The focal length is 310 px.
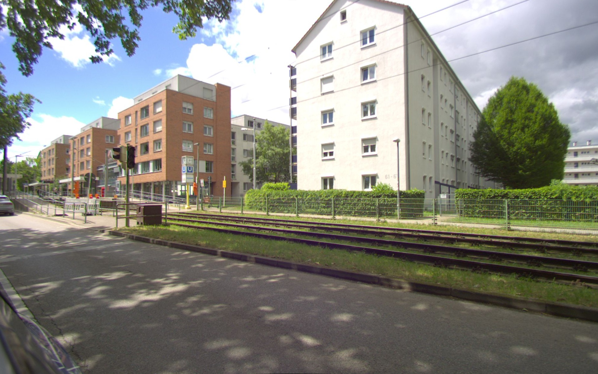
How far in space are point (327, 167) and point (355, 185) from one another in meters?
2.98

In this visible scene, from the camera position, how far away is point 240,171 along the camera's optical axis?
179 feet

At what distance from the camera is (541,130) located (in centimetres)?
2956

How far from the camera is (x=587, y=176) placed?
78.3m

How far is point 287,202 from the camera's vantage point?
20.7 metres

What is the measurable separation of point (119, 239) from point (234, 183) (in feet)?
150

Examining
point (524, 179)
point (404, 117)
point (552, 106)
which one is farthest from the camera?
point (524, 179)

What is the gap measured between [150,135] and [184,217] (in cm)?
3230

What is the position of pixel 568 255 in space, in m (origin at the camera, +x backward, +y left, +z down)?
(-7.09, -6.25, 1.54)

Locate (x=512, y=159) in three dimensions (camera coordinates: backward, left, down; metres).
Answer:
(-31.63, -22.17, -2.66)

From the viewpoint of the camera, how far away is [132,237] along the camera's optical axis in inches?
373

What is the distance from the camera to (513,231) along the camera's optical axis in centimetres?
1070

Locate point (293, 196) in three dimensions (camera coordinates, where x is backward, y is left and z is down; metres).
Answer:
(-20.18, 0.08, 0.69)

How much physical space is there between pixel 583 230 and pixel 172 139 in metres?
44.3

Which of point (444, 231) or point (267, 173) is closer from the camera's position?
point (444, 231)

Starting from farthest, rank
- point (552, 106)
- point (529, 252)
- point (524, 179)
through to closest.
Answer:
point (524, 179) → point (552, 106) → point (529, 252)

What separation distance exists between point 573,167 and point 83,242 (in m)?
105

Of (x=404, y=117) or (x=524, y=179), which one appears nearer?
(x=404, y=117)

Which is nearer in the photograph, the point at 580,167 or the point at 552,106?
the point at 552,106

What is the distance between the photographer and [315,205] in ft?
55.2

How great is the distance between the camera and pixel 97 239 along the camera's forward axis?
942 centimetres

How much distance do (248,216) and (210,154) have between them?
32038 millimetres

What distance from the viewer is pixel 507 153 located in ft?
109
